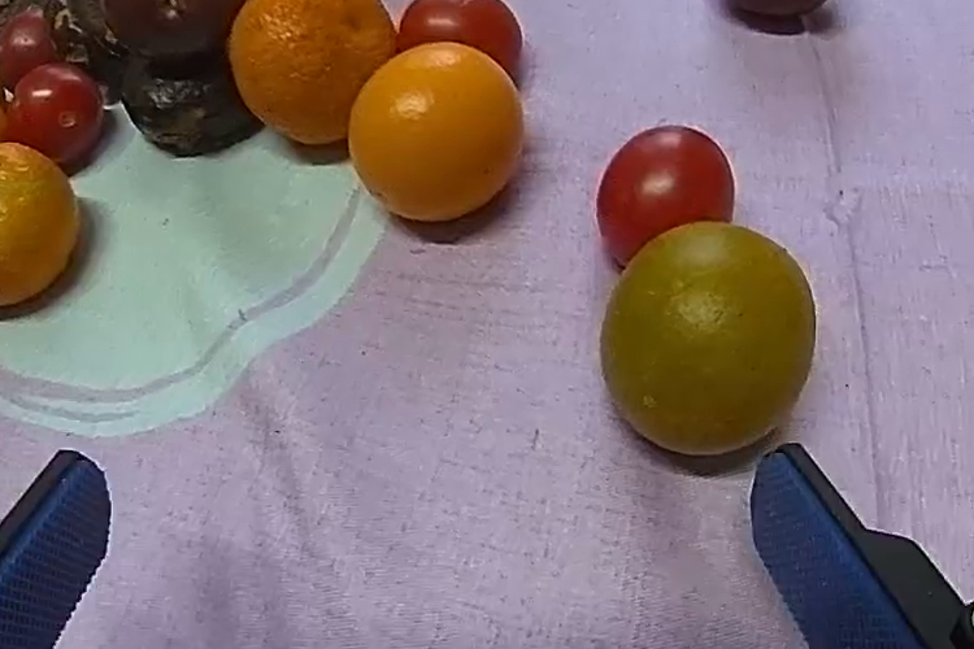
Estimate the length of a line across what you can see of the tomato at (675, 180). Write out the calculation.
True span ≈ 2.8 cm
Endpoints: (598, 213), (726, 159)
Span in pixels = sqrt((726 - 598)^2 + (213 - 159)^2) = 139 px
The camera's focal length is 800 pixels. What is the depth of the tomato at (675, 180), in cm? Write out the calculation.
Depth = focal length * true span / span in pixels = 800 * 2.8 / 139 = 16.1 cm
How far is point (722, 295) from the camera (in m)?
0.117
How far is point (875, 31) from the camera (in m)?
0.196
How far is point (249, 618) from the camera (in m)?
0.128
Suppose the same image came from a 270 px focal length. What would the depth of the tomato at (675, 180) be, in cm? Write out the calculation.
Depth = focal length * true span / span in pixels = 270 * 2.8 / 139 = 5.4 cm
